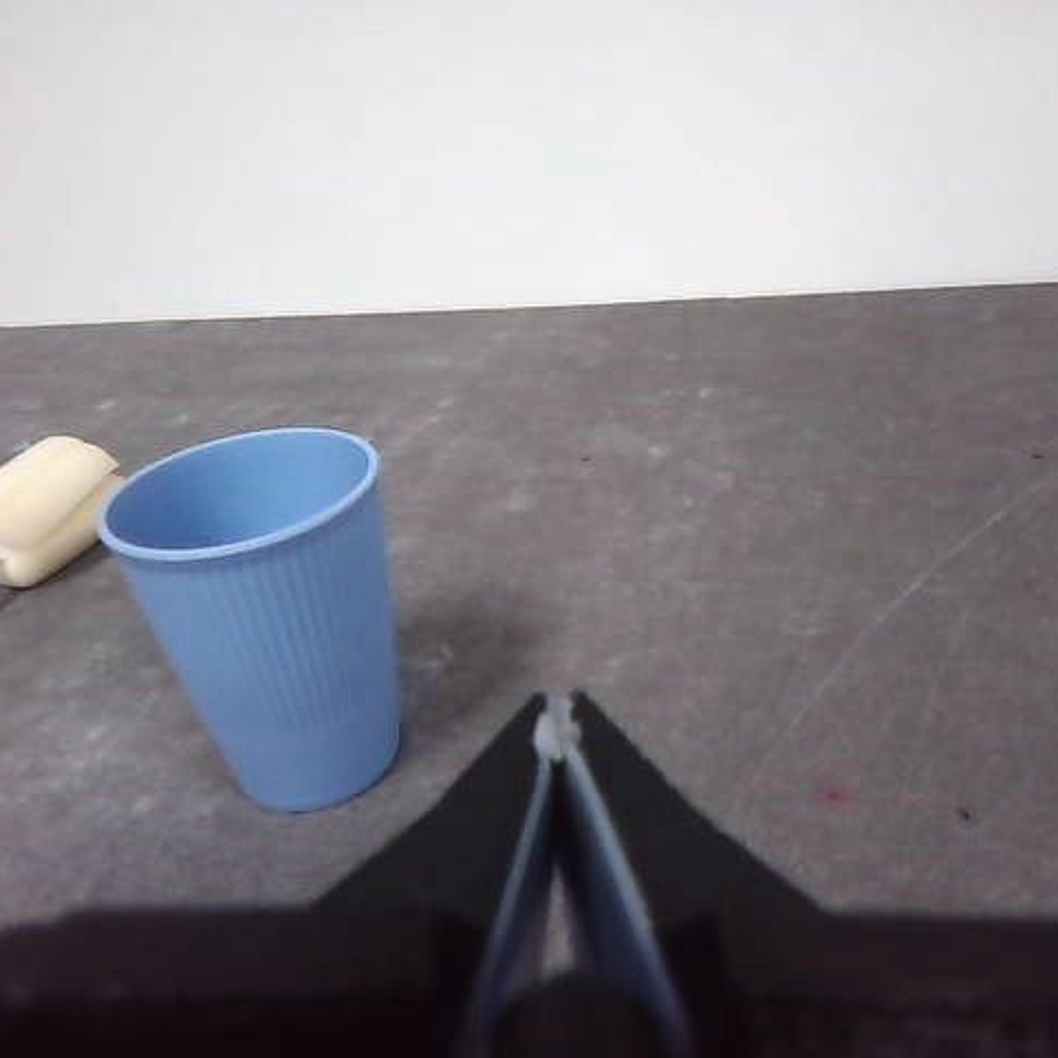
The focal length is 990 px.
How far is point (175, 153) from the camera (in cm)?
81.3
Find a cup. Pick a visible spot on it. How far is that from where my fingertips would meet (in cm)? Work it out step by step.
Where the fingertips would meet: pixel (558, 717), depth ≈ 13.4 cm
Cup: pixel (305, 699), depth ≈ 29.6 cm
Ahead = object depth - fingertip depth = 29.6 - 13.4 = 16.2 cm
Right of the fingertips ≈ -7.6 cm
Down from the fingertips ≈ 2.6 cm
Straight-line distance = sqrt(ahead^2 + right^2 + down^2) = sqrt(16.2^2 + (-7.6)^2 + 2.6^2) = 18.1 cm
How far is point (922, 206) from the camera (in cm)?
70.5
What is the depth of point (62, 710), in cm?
39.2
